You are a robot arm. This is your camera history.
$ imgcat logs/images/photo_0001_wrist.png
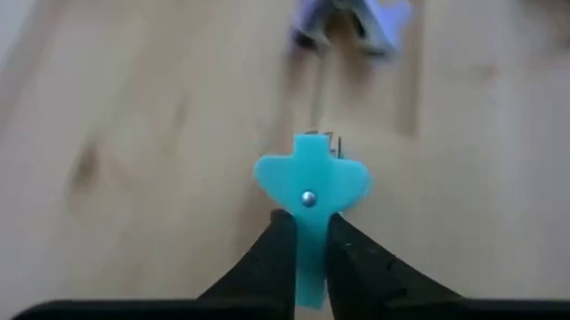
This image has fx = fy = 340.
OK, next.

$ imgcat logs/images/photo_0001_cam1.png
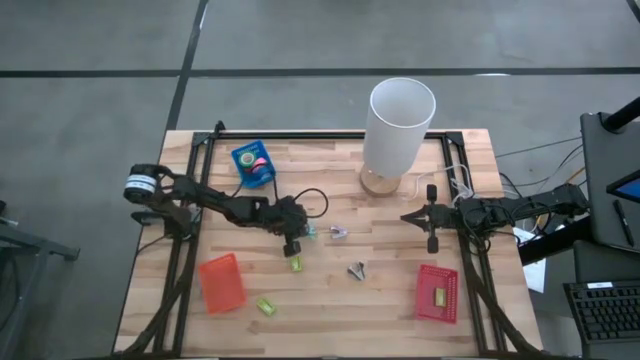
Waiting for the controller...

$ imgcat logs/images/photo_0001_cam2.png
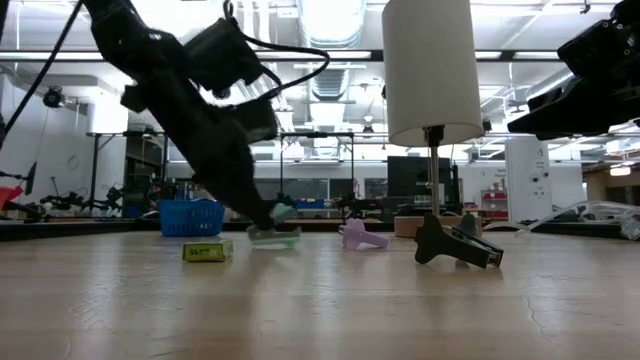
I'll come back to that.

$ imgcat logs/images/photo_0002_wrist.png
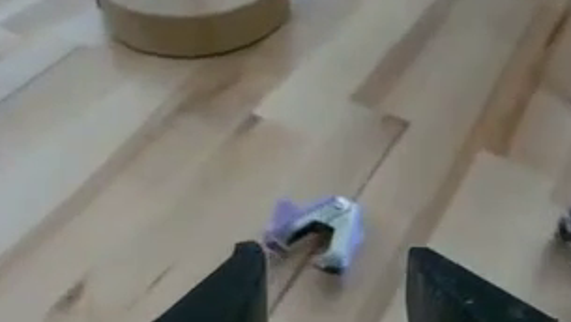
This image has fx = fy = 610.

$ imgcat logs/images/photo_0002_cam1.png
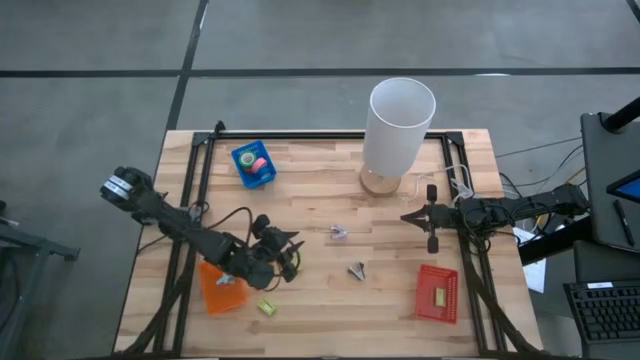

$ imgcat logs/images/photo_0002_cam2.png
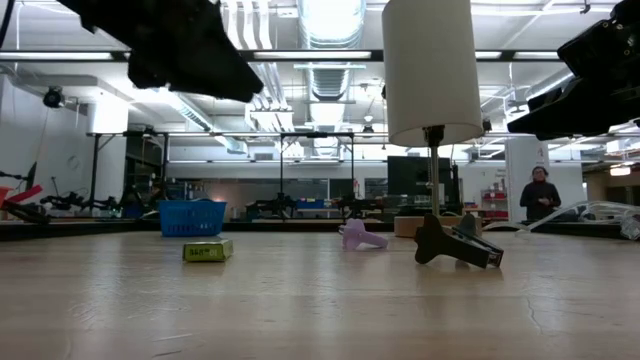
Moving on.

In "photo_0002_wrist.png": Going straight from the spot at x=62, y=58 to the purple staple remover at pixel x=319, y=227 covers 0.23 m.
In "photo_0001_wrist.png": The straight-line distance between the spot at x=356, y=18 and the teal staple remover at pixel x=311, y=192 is 0.09 m.
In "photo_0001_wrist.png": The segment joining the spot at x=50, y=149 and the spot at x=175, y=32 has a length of 0.07 m.
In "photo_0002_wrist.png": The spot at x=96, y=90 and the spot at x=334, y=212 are 0.19 m apart.
